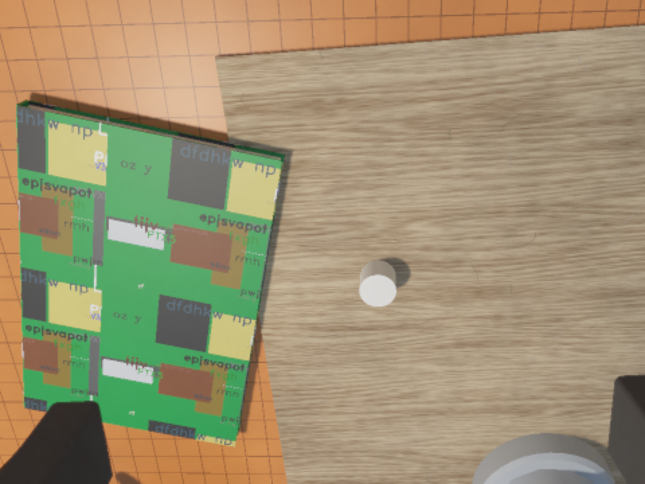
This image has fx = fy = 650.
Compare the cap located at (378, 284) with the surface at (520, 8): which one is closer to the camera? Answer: Of the cap located at (378, 284) and the surface at (520, 8), nearest the camera position is the surface at (520, 8).
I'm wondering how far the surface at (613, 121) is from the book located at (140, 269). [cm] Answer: Straight-line distance, the book located at (140, 269) to the surface at (613, 121): 25.9 cm.
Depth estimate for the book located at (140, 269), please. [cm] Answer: In camera coordinates, the book located at (140, 269) has a depth of 35.9 cm.
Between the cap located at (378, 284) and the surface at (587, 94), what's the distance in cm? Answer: In the real scene, the cap located at (378, 284) and the surface at (587, 94) are separated by 14.1 cm, point to point.
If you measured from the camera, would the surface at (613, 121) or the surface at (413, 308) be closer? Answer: In this photo, of the surface at (613, 121) and the surface at (413, 308), the one closer to the camera is the surface at (613, 121).
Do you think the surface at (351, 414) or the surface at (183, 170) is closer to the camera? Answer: In the depth comparison of the surface at (351, 414) and the surface at (183, 170), the closer one is the surface at (183, 170).
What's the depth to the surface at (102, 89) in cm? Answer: The depth at the surface at (102, 89) is 33.1 cm.
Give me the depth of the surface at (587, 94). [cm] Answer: In camera coordinates, the surface at (587, 94) has a depth of 30.7 cm.
